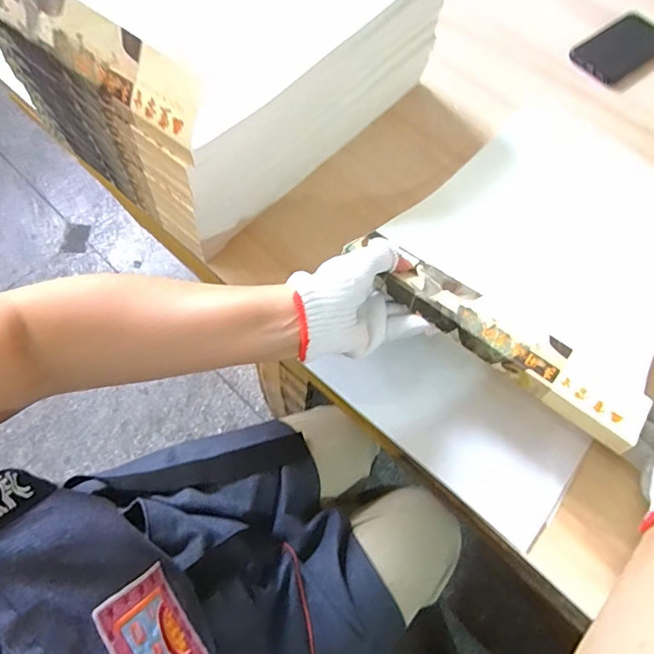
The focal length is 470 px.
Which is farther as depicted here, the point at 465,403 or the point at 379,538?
the point at 379,538

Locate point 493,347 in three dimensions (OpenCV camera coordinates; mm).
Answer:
(129, 16, 371)

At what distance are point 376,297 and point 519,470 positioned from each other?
19.7cm

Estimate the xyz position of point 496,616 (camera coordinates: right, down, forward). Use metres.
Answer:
(0.371, 0.635, 1.038)

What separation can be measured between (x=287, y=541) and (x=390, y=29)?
21.51 inches

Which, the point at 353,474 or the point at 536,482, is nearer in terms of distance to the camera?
the point at 536,482

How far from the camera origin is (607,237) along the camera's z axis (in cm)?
50.2

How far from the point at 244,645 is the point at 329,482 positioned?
20.4 cm

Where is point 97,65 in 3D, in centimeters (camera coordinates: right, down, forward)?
(-17.4, -19.8, 35.9)

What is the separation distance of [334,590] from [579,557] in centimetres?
24.0

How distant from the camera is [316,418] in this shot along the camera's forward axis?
59.6 cm

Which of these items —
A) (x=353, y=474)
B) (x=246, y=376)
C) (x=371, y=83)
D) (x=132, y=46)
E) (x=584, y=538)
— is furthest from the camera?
(x=246, y=376)

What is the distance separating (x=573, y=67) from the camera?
0.637m

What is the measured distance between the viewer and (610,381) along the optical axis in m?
0.373

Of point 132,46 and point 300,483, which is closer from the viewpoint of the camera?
point 132,46

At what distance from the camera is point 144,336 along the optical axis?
328mm

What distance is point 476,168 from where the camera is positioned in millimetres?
534

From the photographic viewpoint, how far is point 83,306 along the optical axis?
0.320 meters

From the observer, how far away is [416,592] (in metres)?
0.534

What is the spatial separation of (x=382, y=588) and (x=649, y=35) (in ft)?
2.624

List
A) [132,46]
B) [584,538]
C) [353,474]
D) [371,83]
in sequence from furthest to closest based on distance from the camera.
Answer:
[353,474], [371,83], [584,538], [132,46]

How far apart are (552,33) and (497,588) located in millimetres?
1065

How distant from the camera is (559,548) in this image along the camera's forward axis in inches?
15.45
